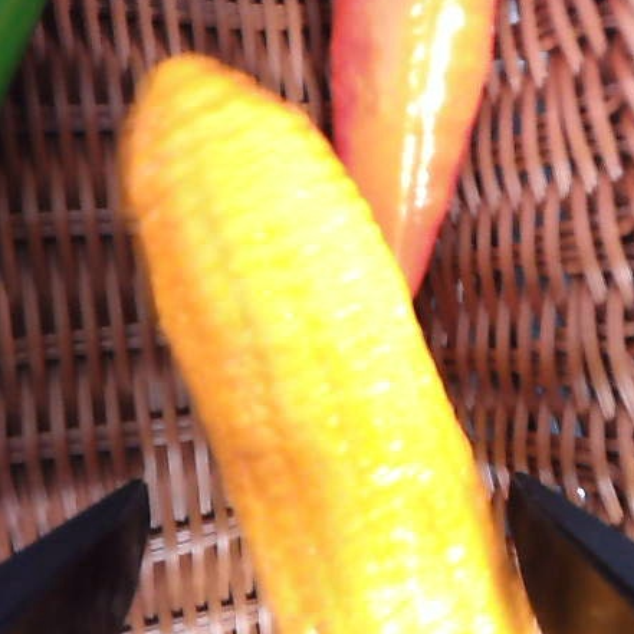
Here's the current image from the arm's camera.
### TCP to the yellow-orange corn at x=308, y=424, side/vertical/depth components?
0.2 inches left / 0.7 inches up / 0.2 inches back.

